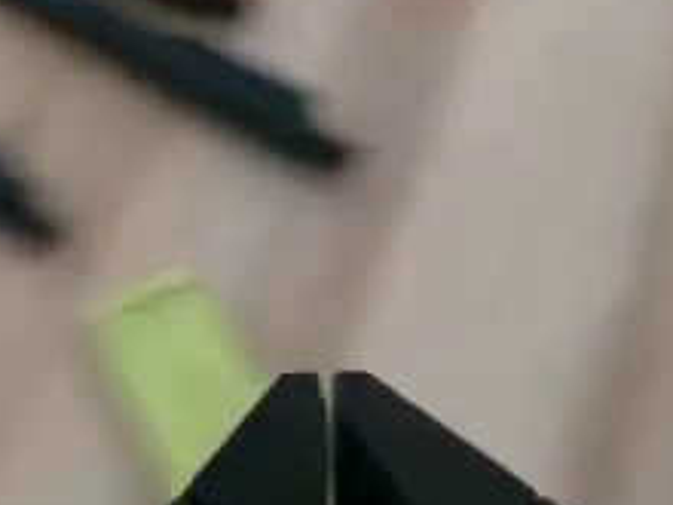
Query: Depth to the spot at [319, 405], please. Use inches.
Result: 3.8 in.
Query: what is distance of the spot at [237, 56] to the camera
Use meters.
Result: 0.188 m.
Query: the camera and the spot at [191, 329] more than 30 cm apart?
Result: No.
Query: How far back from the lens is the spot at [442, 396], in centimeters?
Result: 16.8 cm.
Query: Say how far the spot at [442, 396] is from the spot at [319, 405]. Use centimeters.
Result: 7.5 cm.
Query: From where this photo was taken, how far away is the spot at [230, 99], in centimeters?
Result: 18.0 cm.
